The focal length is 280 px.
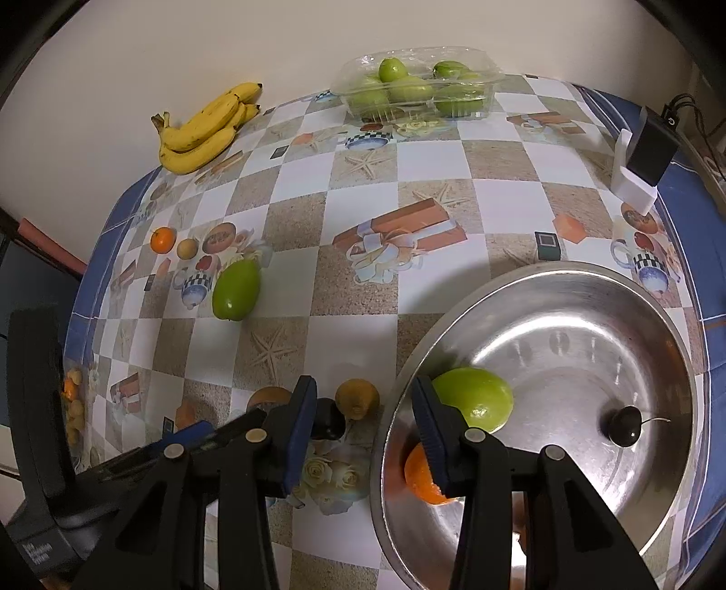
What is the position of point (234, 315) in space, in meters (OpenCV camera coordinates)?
(-0.101, 0.003, 0.206)

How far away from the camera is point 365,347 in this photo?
0.618ft

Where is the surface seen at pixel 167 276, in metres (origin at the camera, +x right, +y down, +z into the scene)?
(-0.244, -0.045, 0.285)

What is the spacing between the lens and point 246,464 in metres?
0.063

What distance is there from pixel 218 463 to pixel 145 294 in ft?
1.116

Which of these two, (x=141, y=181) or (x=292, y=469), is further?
(x=141, y=181)

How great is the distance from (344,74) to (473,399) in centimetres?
37.5

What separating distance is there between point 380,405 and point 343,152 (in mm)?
249

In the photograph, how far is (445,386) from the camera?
0.136m

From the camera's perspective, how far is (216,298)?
0.203 metres

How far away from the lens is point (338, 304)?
204mm

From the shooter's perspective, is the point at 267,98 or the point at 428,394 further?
the point at 267,98

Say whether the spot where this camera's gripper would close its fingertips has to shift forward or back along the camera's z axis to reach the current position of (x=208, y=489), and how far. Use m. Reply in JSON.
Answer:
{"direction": "back", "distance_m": 0.067}

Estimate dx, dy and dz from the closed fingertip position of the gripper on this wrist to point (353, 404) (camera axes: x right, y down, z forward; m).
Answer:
(-0.006, 0.017, 0.027)

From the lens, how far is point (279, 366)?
20.2 centimetres

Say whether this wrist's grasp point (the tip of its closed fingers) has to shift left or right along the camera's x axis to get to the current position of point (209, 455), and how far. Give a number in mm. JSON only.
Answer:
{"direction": "left", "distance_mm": 50}

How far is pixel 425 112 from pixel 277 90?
27.5cm

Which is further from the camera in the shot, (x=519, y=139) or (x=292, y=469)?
(x=519, y=139)

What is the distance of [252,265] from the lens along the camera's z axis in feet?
0.717

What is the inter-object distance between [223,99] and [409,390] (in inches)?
18.99

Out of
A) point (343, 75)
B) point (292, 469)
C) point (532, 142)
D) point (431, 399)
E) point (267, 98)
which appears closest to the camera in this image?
point (292, 469)

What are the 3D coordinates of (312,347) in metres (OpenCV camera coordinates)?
(-0.036, 0.026, 0.199)

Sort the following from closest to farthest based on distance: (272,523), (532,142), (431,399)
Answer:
(431,399), (272,523), (532,142)

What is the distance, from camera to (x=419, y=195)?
21.7 cm

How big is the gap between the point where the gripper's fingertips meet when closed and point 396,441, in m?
0.038

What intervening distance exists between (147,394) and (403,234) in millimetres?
313

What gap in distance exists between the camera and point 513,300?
0.149 meters
